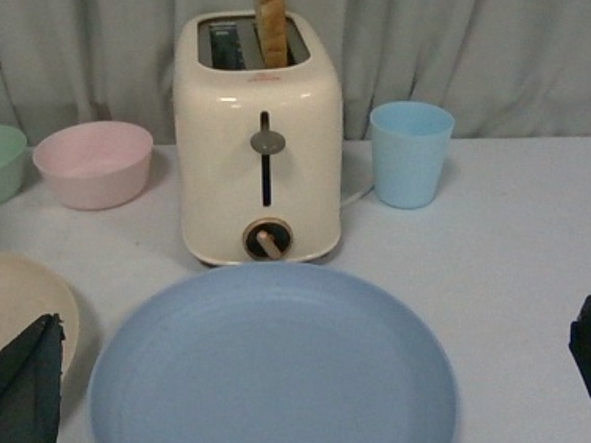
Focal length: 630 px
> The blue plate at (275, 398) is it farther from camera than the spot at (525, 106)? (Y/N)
N
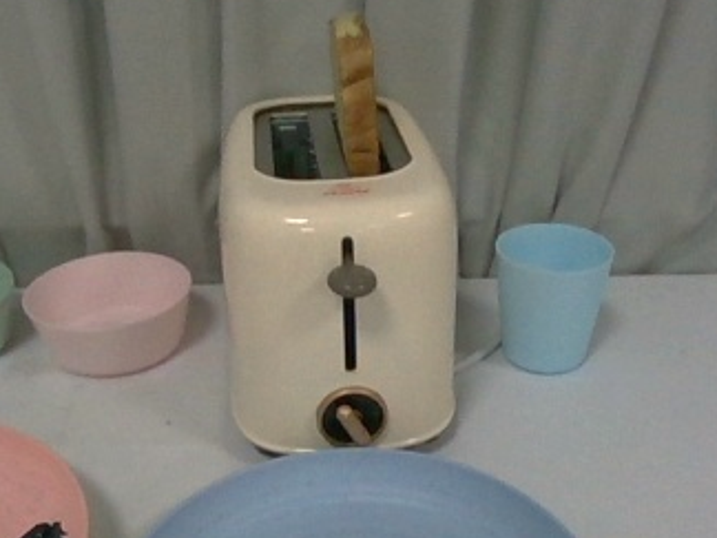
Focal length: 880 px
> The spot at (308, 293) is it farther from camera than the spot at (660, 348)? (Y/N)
N
